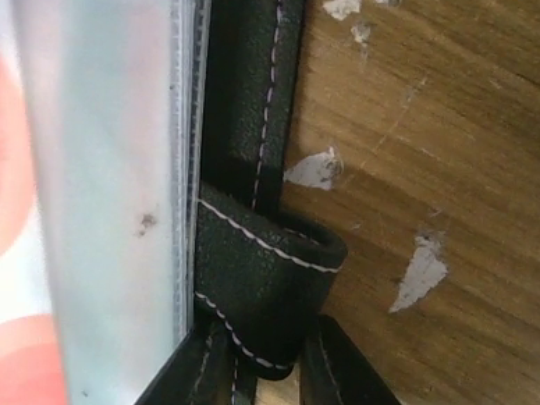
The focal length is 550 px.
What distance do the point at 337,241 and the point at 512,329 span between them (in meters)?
0.032

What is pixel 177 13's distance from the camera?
7.0 centimetres

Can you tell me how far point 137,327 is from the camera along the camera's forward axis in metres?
0.089

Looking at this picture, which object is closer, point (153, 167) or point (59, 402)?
point (153, 167)

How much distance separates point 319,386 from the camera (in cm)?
7.7

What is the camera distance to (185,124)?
77mm

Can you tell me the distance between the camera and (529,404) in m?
0.094

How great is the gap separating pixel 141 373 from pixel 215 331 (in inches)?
0.65

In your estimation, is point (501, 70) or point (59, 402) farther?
point (59, 402)

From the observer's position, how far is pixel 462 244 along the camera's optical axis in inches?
3.44

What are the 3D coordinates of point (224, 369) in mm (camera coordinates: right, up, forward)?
(-7, -25, 84)

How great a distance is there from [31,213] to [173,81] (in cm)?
3.3

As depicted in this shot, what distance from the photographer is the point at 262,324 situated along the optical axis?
0.271 ft

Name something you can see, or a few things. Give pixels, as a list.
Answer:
- clear sleeves [110, 173]

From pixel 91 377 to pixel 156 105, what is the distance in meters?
0.051

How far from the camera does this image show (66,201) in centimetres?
8.4

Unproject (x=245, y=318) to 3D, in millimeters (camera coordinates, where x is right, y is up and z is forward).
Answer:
(-4, -17, 83)
